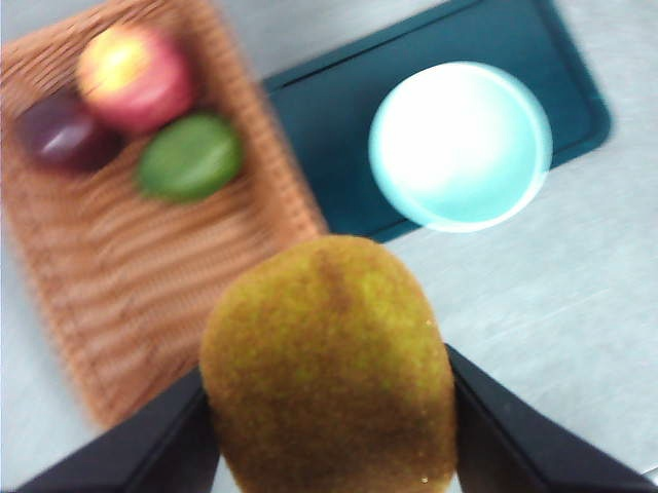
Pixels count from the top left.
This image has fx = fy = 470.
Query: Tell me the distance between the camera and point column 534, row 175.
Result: 33.6 cm
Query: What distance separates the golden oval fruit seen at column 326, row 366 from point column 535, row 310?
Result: 34.0 cm
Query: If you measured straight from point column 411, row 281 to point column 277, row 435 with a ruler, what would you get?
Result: 3.9 cm
